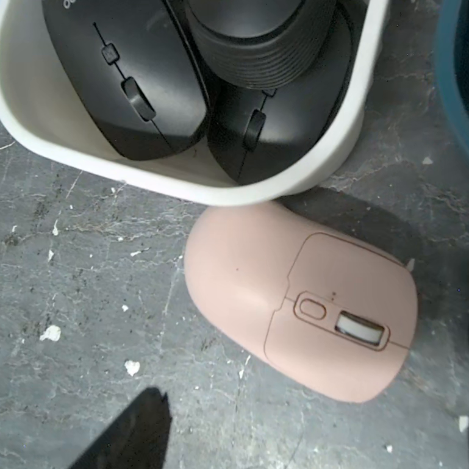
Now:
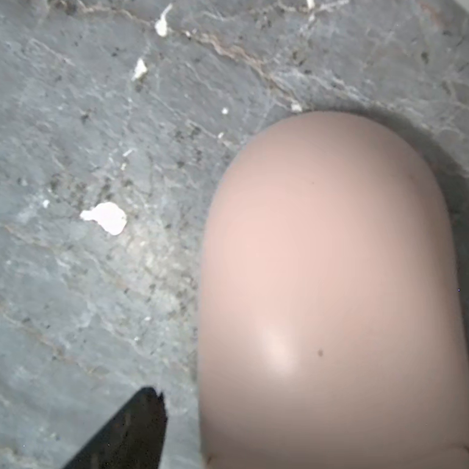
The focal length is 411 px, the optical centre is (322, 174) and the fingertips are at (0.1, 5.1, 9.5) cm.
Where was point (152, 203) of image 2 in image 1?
[70, 316]
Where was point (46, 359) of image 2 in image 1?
[39, 425]
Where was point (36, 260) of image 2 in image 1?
[24, 373]
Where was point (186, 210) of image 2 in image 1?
[86, 311]
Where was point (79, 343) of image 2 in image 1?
[53, 407]
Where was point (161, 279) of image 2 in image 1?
[83, 352]
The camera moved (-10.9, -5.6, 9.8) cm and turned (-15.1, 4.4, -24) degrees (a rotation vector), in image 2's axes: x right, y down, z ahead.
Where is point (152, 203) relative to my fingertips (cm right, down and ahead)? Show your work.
Match in image 1: (70, 316)
Lens distortion: small
With the camera's turn undone = (70, 316) rotated by (15.1, -4.4, 24) degrees = (16, 87)
Disparity in x = 16 - 152 = -136 px
Pixels from centre = 16 - 322 = -306 px
Depth = (focal length × move right - pixels from centre × move ahead) / disparity = (411 × (-10.9) - (-306) × 9.8) / (-136) = (-4479.9 - (-2998.8)) / (-136) = -1481.1 / (-136) = 10.9 cm
Right of the camera = (x - centre x) × depth / focal length = (152 - 322) × 10.9 / 411 = -4.5 cm
Down from the camera = (y - centre y) × depth / focal length = (203 - 174) × 10.9 / 411 = 0.8 cm
From the fingertips = (right, down, depth) - fingertips = (-4.5, 0.8, 10.9) - (0.1, 5.1, 9.5) = (-4.6, -4.3, 1.4) cm
Would closing now pinch that exact spot? no
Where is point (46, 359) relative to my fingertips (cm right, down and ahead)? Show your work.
Match in image 1: (39, 425)
Lens distortion: small
With the camera's turn undone = (39, 425) rotated by (15.1, -4.4, 24) degrees = (-40, 174)
Disparity in y = 174 - 359 = -185 px
Pixels from centre = 174 - 174 = 0 px
Depth = (focal length × move down - pixels from centre × move ahead) / disparity = (411 × (-5.6) - 0 × 9.8) / (-185) = (-2301.6 - 0) / (-185) = -2301.6 / (-185) = 12.4 cm
Right of the camera ≈ -8.3 cm
Down from the camera ≈ 5.2 cm
From the fingertips = (right, down, depth) - fingertips = (-8.3, 5.2, 12.4) - (0.1, 5.1, 9.5) = (-8.4, 0.1, 2.9) cm
Would closing now pinch that exact spot? no
